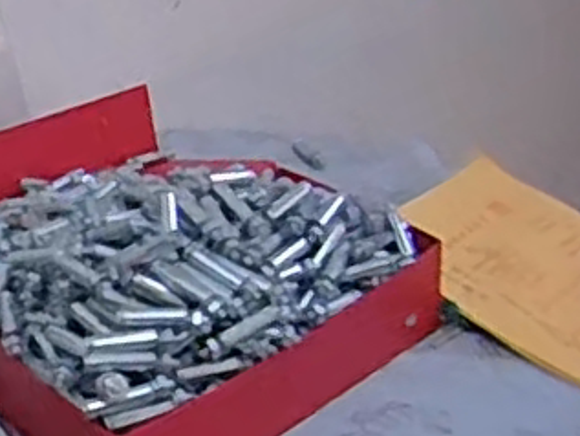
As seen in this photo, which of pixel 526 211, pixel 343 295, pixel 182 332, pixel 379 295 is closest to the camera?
pixel 182 332

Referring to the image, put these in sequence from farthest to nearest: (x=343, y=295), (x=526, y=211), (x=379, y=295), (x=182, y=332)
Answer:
1. (x=526, y=211)
2. (x=379, y=295)
3. (x=343, y=295)
4. (x=182, y=332)

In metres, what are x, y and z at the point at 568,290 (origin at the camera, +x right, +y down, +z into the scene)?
(0.219, 0.057, 0.829)

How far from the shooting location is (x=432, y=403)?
0.735 metres

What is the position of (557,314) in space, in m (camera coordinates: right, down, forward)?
(0.204, 0.073, 0.803)

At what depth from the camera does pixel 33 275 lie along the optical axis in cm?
69.5

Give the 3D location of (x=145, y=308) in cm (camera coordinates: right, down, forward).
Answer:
(-8.8, 5.5, 63.4)

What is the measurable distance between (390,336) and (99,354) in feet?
0.809

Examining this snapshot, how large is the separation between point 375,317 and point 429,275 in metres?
0.054

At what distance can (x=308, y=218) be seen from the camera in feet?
2.356

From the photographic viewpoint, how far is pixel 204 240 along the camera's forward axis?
67.0 cm

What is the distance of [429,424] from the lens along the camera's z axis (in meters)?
0.717

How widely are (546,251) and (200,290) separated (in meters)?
0.344

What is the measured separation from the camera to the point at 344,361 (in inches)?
29.81

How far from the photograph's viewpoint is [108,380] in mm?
606

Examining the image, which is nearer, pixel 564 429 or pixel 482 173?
pixel 564 429

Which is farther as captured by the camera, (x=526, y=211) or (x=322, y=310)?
(x=526, y=211)

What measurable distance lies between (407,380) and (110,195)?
253 mm

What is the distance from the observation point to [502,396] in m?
0.738

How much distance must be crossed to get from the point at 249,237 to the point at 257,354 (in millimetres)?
82

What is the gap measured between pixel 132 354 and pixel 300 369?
0.162 metres

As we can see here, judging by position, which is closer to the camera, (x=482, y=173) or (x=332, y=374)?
(x=332, y=374)

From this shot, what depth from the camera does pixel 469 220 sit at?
894 millimetres
